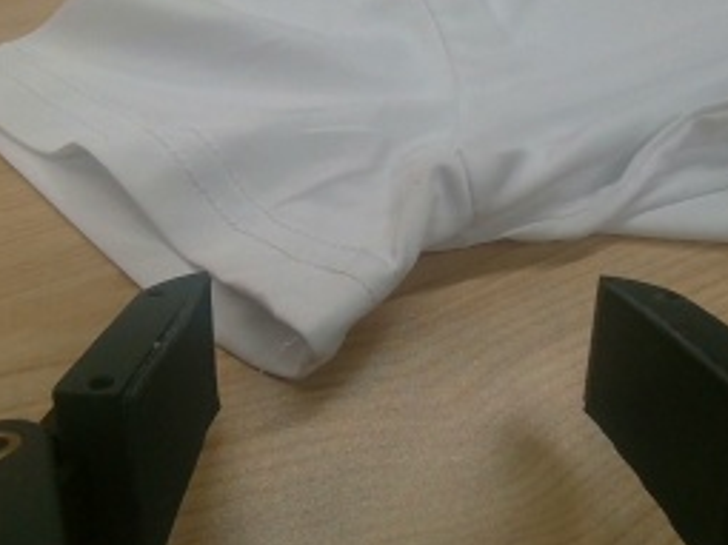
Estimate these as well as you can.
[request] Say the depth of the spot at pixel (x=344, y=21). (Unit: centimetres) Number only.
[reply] 17.8
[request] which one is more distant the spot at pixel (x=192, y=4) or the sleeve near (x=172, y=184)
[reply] spot at pixel (x=192, y=4)
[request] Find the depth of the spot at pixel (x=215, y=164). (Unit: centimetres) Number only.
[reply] 12.3
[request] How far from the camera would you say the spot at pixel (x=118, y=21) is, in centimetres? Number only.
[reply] 15.8
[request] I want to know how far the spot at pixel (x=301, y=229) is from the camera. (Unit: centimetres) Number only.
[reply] 11.7
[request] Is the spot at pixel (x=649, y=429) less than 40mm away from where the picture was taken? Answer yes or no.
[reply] no
